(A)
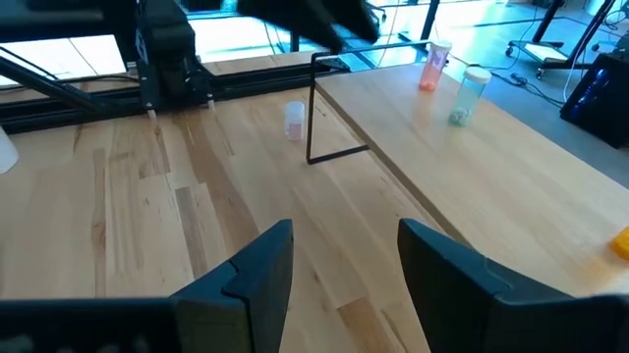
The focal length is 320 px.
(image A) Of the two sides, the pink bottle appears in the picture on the right.
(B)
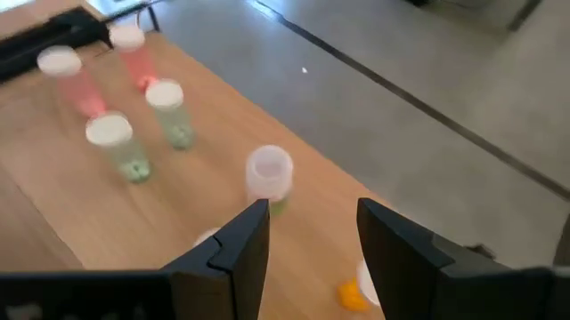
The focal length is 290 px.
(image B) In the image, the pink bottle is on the left.
